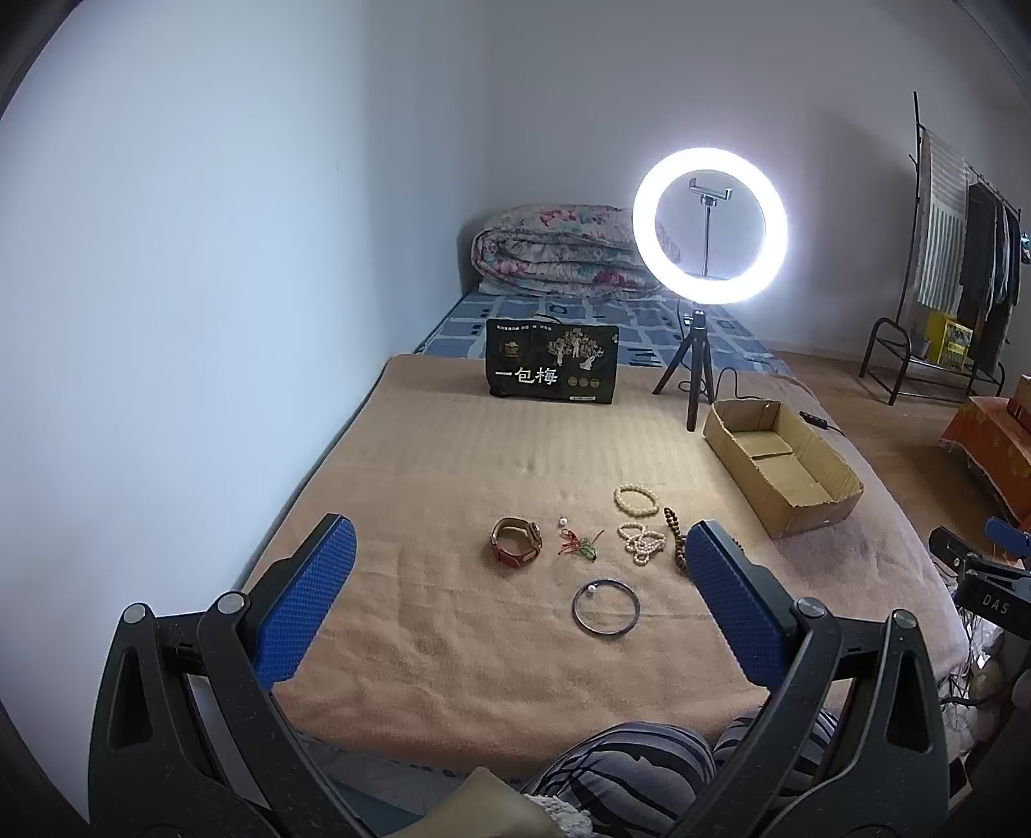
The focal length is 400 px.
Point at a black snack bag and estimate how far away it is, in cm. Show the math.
Location: (535, 359)
Edge pixels: (485, 355), (616, 365)
Size in pixels = √((616 − 485)² + (365 − 355)²) = 131 px
Real size ≈ 23.4 cm
Depth = focal length × real size / size in pixels = 400 × 23.4 / 131 = 71.5 cm
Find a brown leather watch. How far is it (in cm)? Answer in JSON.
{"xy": [520, 525], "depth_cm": 45.7}
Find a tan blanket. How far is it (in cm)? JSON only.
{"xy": [449, 659], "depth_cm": 31.8}
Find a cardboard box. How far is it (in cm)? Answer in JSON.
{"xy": [799, 487], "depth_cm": 49.1}
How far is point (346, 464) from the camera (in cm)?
55.9
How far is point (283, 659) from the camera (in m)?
0.06
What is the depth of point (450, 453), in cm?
59.1
